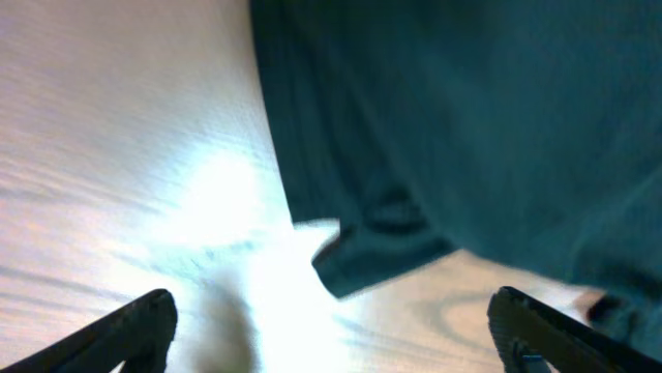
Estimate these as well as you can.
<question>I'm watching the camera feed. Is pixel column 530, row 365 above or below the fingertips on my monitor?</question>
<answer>below</answer>
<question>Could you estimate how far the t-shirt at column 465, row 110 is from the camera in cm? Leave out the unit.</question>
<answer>22.6</answer>
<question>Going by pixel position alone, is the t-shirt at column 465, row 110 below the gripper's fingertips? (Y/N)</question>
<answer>N</answer>
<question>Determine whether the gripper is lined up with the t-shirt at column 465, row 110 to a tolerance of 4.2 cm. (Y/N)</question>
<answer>N</answer>
